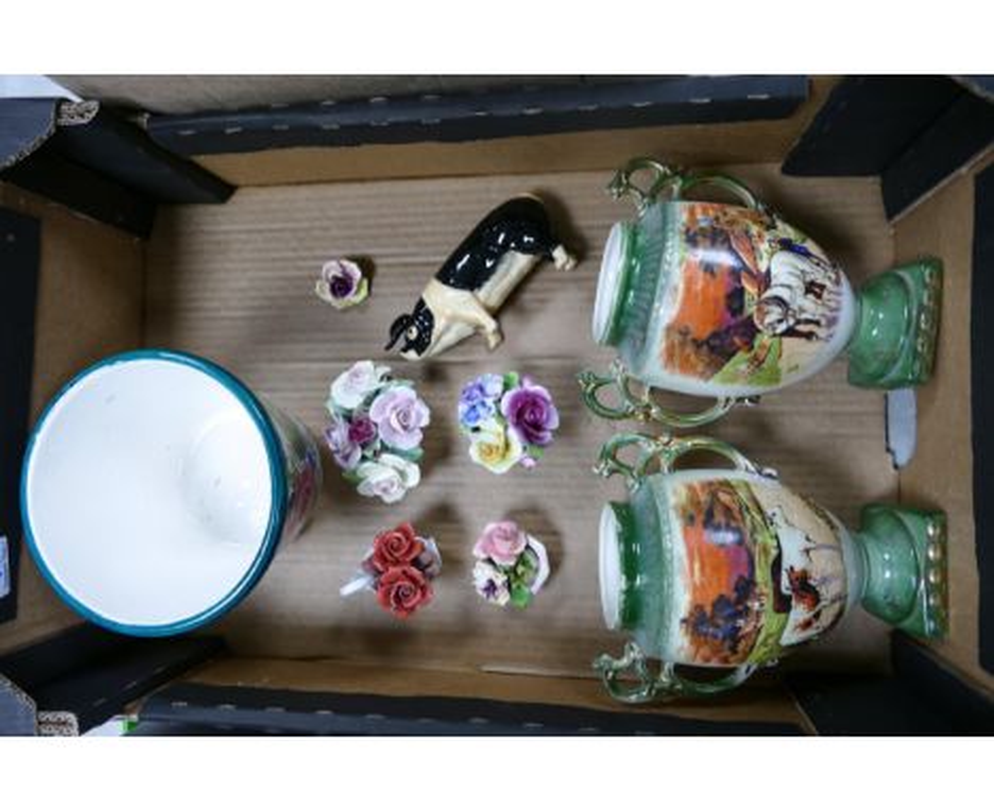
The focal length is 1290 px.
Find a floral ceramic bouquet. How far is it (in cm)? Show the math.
Pixel: (376, 429)
Edge pixels: (362, 361), (391, 502)
Span in pixels = √((391 - 362)² + (502 - 361)²) = 144 px
Physical span ≈ 9.2 cm
Distance from the camera = focal length · physical span / span in pixels = 1290 · 9.2 / 144 = 82.4 cm
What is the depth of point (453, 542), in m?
0.856
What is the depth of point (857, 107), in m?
0.726
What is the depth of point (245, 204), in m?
0.888
